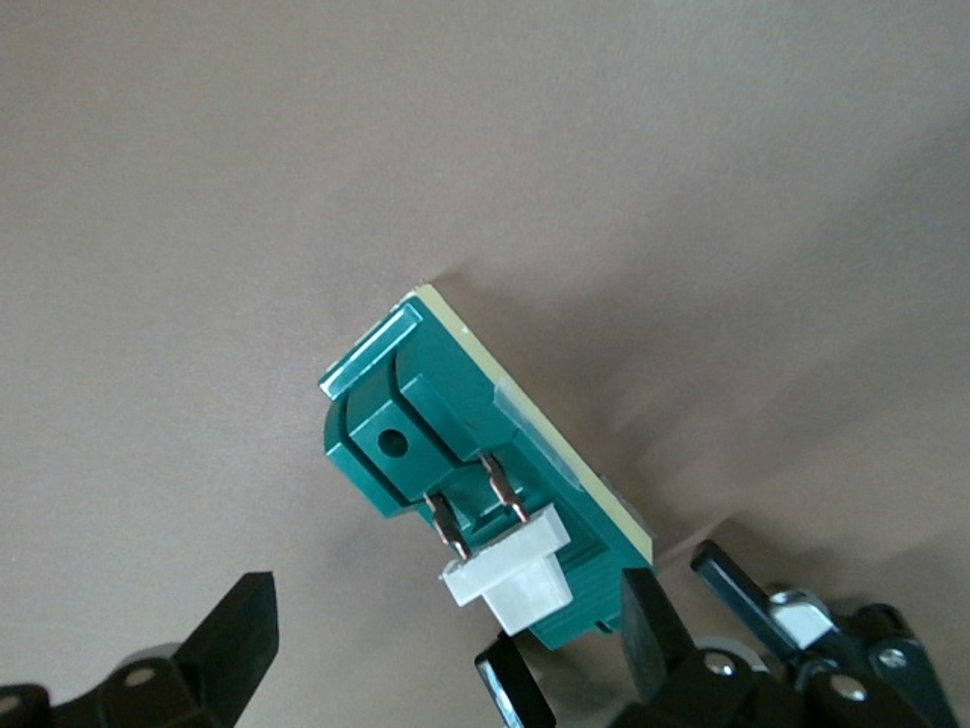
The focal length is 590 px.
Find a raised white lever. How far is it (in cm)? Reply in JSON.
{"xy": [508, 586], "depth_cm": 16.4}
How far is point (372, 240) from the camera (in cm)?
19.4
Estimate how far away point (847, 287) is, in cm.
16.7
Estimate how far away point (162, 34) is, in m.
0.189
